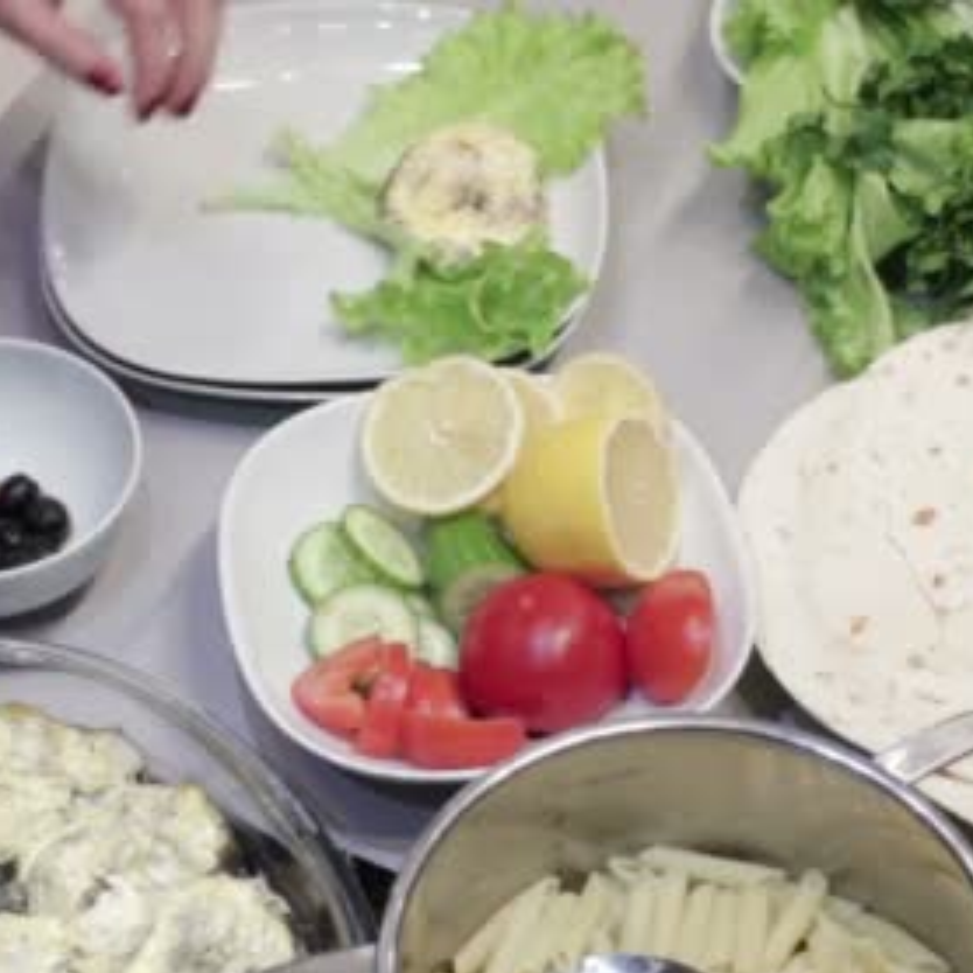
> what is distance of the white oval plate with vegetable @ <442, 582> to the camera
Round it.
1.3 meters
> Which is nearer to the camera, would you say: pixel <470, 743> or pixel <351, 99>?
pixel <470, 743>
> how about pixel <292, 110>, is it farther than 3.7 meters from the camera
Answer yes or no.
no
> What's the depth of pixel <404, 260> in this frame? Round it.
1.4 meters
